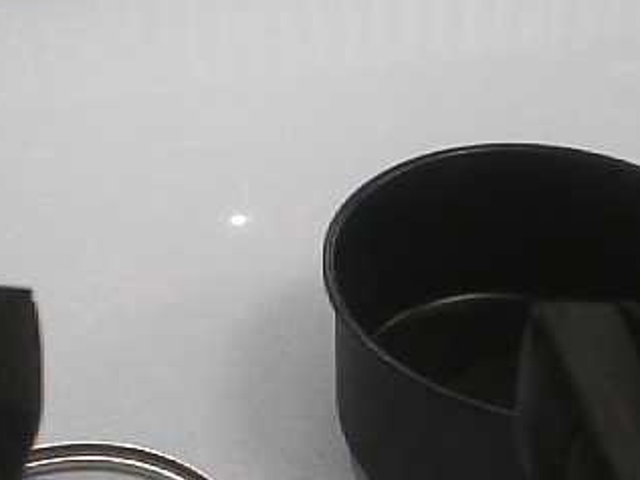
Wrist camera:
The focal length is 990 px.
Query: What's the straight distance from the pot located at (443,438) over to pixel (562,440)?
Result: 259mm
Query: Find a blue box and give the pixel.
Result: blue box not visible
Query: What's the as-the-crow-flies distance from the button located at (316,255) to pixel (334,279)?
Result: no button in view
